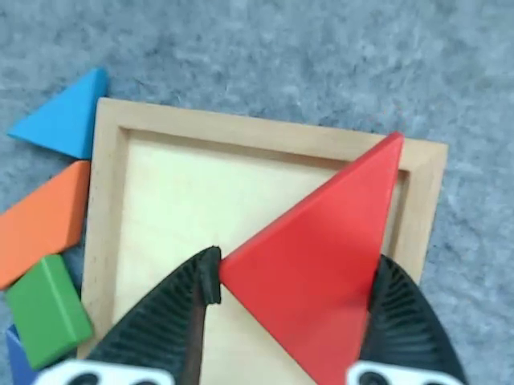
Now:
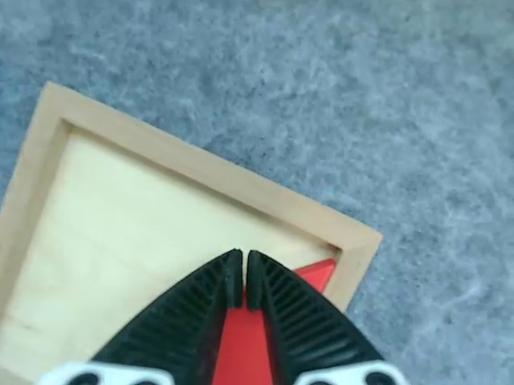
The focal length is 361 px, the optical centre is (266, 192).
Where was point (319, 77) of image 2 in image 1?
[422, 45]
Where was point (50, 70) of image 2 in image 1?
[158, 79]
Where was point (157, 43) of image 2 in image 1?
[256, 37]
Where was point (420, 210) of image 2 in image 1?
out of view
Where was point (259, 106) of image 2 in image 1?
[362, 83]
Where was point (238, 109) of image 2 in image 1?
[342, 89]
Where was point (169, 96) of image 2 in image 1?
[272, 86]
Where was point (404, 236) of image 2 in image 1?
out of view
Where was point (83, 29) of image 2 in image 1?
[186, 35]
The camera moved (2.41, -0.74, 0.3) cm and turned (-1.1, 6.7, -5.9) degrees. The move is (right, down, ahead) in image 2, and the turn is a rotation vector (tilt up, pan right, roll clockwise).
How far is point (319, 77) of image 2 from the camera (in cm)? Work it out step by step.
In image 1: (422, 45)
Lens distortion: small
With the camera's turn undone = (422, 45) rotated by (1.1, -6.7, 5.9) degrees = (389, 58)
Disparity in x = 389 − 319 = 70 px
Pixels from centre = 389 − 266 = 123 px
Depth = (focal length × move right − pixels from centre × move ahead) ÷ disparity = (361 × 2.41 − 123 × 0.3) ÷ 70 = (870.01 − 36.9) ÷ 70 = 833.11 ÷ 70 = 11.9 cm
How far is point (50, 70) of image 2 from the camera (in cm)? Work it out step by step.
In image 1: (158, 79)
Lens distortion: small
With the camera's turn undone = (158, 79) rotated by (1.1, -6.7, 5.9) degrees = (123, 53)
Disparity in x = 123 − 50 = 73 px
Pixels from centre = 123 − 266 = -143 px
Depth = (focal length × move right − pixels from centre × move ahead) ÷ disparity = (361 × 2.41 − (-143) × 0.3) ÷ 73 = (870.01 − (-42.9)) ÷ 73 = 912.91 ÷ 73 = 12.5 cm
